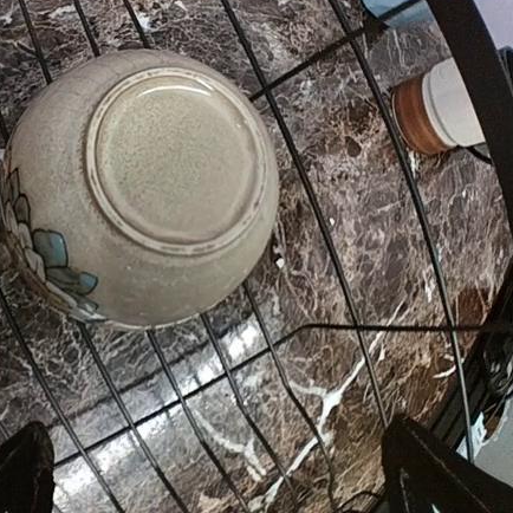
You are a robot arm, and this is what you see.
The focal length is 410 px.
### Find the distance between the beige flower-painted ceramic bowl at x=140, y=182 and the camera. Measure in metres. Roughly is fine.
~0.11 metres

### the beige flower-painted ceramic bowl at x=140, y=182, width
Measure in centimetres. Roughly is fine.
~9 centimetres

